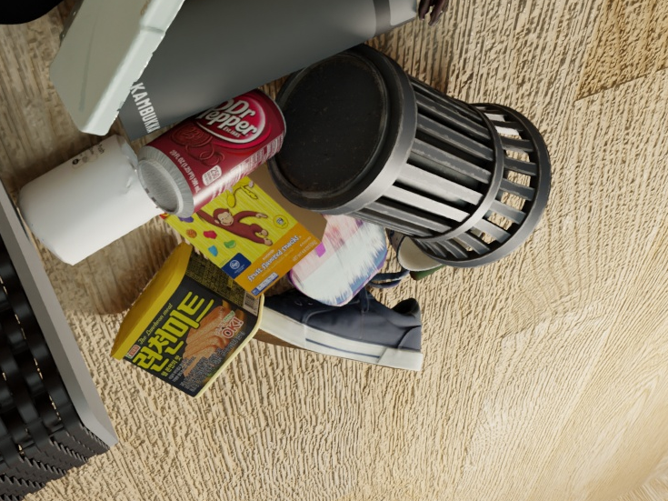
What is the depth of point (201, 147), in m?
0.62
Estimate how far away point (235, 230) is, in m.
0.72
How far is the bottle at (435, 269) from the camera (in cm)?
104.0
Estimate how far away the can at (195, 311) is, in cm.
84.1
